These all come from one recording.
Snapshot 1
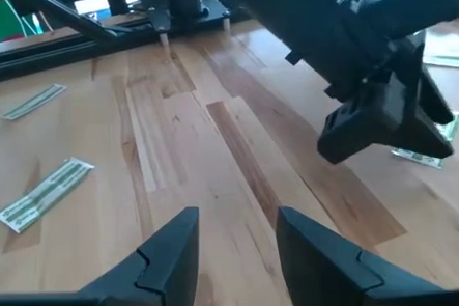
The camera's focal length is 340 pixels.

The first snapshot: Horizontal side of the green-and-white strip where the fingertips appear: right
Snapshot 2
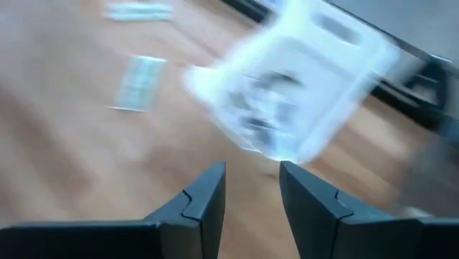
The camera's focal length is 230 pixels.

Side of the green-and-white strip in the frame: left.
